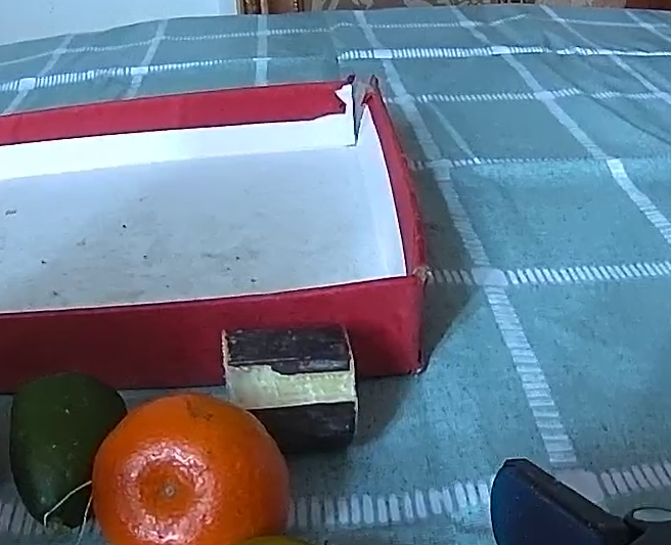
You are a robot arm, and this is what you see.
Work out how far the checked cloth located at 664,322 is from the camera's viewpoint. -> 255 millimetres
Please report the distance between the lens and the red box located at 50,343. -> 214 millimetres
Of the spot at pixel 395,146 and the spot at pixel 265,354, which lies nearer to the camera? -> the spot at pixel 265,354
Camera-to-spot at pixel 635,38 range? -> 607 millimetres
I'd like the distance from the camera to the spot at pixel 341,162. -> 370 millimetres
Estimate depth: the spot at pixel 261,370. -> 193 millimetres
Compute the depth of the spot at pixel 304,331 in camera coordinates. -> 203 millimetres
